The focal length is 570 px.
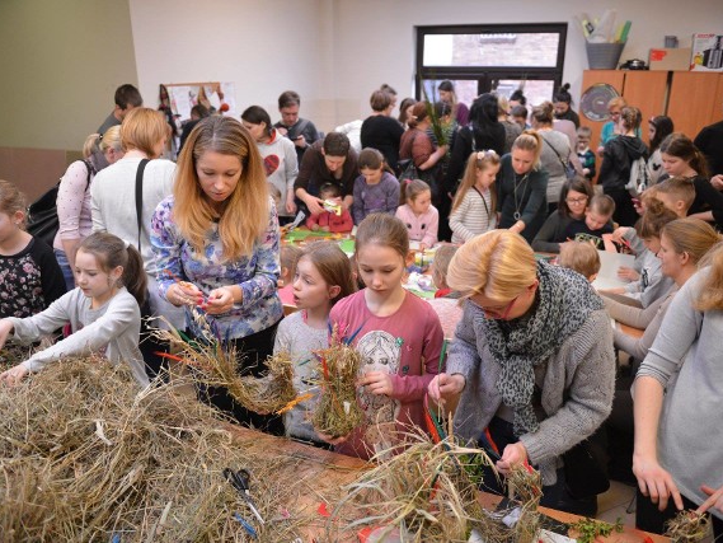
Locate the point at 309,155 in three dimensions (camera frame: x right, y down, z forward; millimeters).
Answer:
(-415, -920, 4502)

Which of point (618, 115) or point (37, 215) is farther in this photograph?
point (618, 115)

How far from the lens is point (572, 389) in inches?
62.4

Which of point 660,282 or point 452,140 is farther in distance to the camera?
point 452,140

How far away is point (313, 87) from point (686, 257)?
312 inches

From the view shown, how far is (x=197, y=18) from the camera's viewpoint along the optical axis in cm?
663

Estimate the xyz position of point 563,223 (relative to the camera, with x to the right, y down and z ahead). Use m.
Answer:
(1.43, -0.34, 4.02)

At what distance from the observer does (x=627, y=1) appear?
7989 millimetres

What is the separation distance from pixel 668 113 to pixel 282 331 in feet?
25.8

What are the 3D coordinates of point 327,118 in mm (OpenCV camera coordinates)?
(-596, -2647, 9826)

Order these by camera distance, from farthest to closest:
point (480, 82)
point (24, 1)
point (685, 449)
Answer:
point (480, 82) → point (24, 1) → point (685, 449)

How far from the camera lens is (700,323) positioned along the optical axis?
1498 millimetres

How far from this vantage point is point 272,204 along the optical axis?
2.11 metres

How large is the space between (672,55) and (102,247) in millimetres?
8246

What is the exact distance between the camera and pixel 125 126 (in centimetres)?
264

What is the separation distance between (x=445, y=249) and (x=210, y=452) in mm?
2019

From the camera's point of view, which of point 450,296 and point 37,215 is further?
point 37,215

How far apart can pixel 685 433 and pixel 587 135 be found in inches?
249

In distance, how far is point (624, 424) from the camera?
265 cm

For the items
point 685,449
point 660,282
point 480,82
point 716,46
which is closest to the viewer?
point 685,449

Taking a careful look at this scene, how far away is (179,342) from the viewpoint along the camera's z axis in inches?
60.0

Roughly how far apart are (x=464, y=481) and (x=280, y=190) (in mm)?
3803

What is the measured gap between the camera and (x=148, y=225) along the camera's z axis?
2.58m
